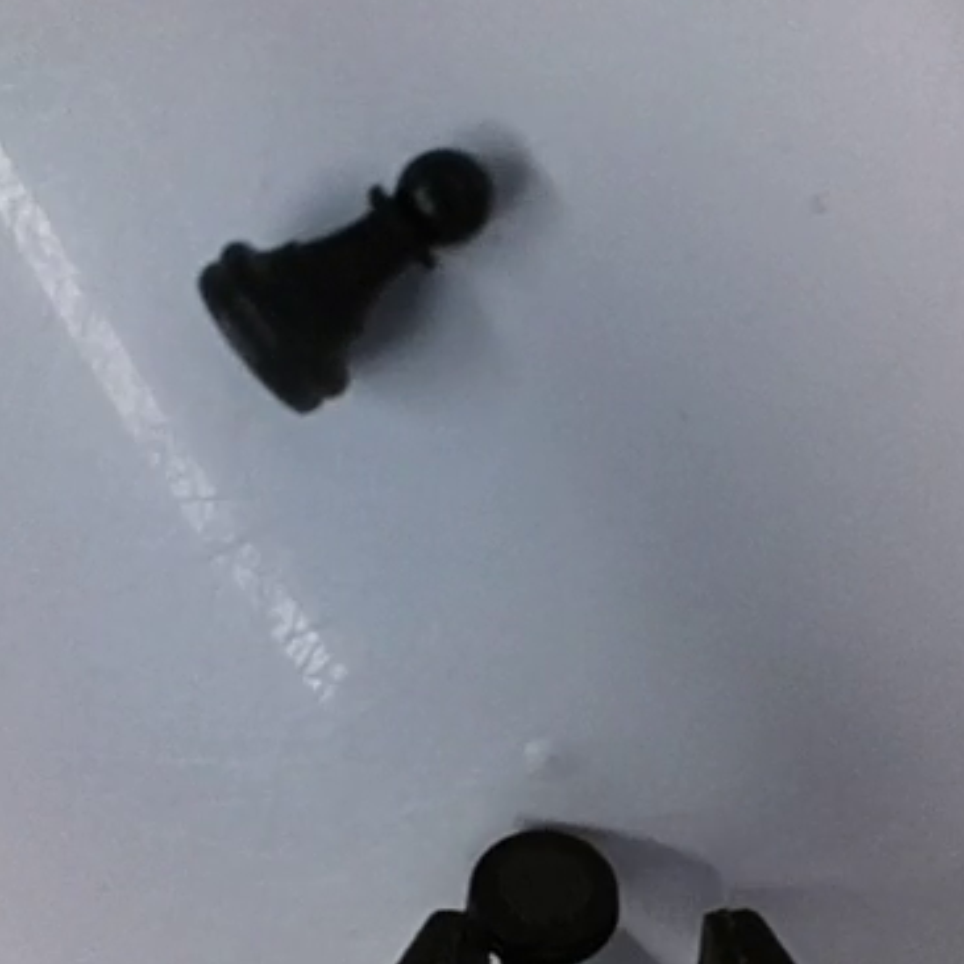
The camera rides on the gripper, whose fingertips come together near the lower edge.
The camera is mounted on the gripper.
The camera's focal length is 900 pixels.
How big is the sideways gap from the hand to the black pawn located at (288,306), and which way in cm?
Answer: left by 2.4
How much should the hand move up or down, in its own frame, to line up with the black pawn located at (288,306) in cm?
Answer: up by 7.3
